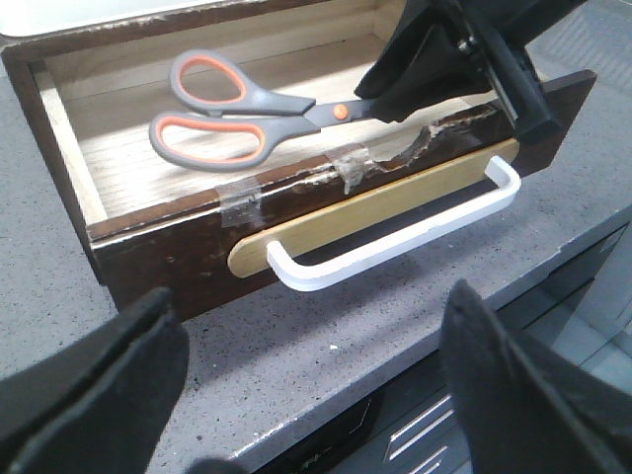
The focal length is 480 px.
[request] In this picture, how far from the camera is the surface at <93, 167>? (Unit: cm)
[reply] 32.8 centimeters.
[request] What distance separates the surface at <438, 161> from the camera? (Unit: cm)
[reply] 27.8 centimeters.
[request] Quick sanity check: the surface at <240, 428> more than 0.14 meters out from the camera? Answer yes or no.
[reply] Yes.
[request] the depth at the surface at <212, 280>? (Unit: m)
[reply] 0.246 meters.
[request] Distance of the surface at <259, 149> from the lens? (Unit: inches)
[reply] 11.8 inches.
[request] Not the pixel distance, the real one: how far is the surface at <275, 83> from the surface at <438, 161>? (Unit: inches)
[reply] 7.5 inches.
